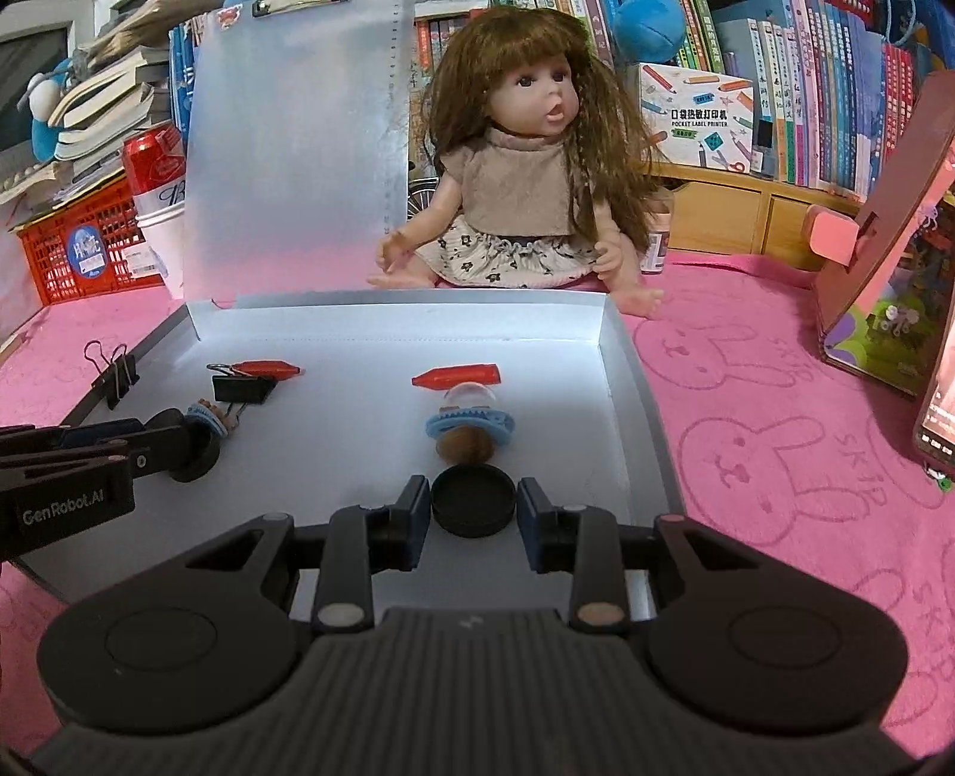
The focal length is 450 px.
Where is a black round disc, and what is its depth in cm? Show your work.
Position in the image: (472, 496)
Endpoints: (473, 464), (473, 537)
Apparent size = 537 − 464 = 73 px
True size ≈ 2.7 cm
Distance = focal length × true size ÷ apparent size = 450 × 2.7 ÷ 73 = 16.6 cm
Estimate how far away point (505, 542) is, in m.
0.156
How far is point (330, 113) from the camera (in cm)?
32.6
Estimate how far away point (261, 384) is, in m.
0.227
